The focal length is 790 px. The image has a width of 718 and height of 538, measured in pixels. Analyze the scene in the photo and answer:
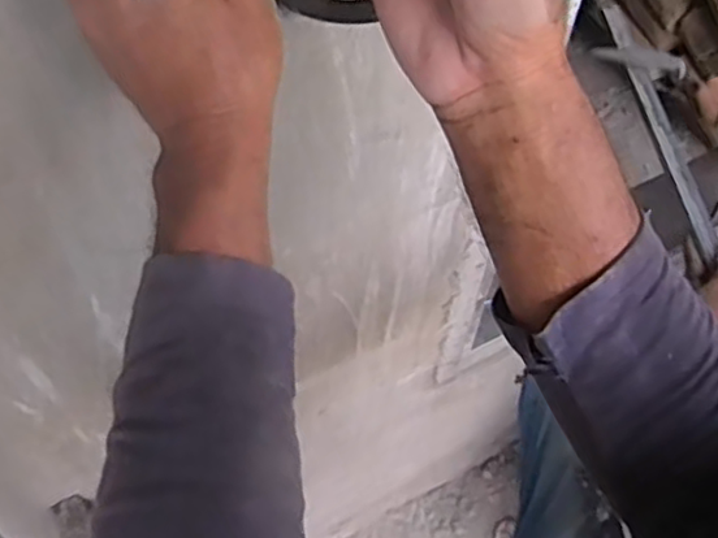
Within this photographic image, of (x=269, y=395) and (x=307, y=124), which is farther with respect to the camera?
(x=307, y=124)

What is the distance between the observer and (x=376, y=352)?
1.128 meters

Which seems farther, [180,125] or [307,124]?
[307,124]

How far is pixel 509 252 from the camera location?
0.363 meters

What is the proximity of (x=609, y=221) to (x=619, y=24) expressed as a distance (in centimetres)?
111.5

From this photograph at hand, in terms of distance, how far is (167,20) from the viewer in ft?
1.088

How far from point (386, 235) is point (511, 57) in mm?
514

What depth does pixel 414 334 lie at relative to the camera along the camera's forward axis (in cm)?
110.8

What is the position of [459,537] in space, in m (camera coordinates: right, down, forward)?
(0.266, 0.696, 2.105)

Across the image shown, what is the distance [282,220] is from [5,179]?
0.804ft

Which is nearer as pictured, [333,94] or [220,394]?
[220,394]

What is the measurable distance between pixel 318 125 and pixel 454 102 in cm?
28.9

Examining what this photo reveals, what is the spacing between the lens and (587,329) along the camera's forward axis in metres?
0.360

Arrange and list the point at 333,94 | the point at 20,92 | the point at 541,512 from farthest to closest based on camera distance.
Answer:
the point at 541,512 > the point at 333,94 > the point at 20,92

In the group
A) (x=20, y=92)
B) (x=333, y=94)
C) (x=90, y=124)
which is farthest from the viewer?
(x=333, y=94)

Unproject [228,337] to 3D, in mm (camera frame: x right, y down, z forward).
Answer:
(-53, 27, 330)

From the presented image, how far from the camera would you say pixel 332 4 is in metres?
0.475

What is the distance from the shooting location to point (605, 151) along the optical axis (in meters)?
0.340

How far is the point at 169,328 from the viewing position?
333 millimetres

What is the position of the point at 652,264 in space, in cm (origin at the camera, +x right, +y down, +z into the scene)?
(13.4, -0.3, 35.6)

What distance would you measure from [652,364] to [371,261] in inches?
20.22

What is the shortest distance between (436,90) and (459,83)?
1.2 cm

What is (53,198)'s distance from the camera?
0.546 meters
